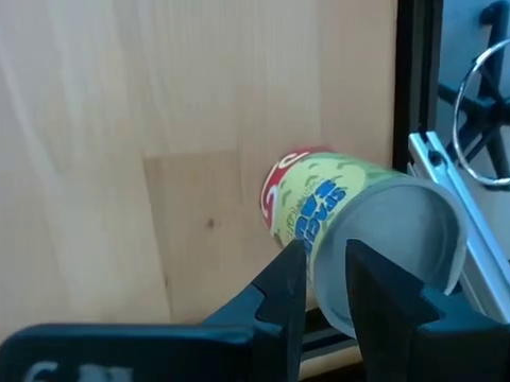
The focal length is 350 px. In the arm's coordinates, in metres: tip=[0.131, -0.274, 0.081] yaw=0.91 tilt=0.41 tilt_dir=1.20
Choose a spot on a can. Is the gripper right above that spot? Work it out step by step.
Can: at (337, 200)
Going straight down, the gripper lands at: (292, 231)
Error right in the image ≈ 0.011 m
Error up in the image ≈ 0.015 m
Image right, in the arm's axes = (cos(yaw), sin(yaw)) = (cos(0.91), sin(0.91)) = (0.614, 0.790)
Image up, in the arm's axes = (-sin(yaw), cos(yaw)) = (-0.790, 0.614)
Move = error right × image right + error up × image up = 0.011 × (0.614, 0.790) + 0.015 × (-0.790, 0.614) = (-0.005, 0.018) m
Goal = tip + move = (0.131, -0.274) + (-0.005, 0.018) = (0.126, -0.256) m
Length of the move = √((-0.005)² + 0.018²) = 0.019 m
Lined up (within 0.02 m)? 0.019 < 0.02, so yes
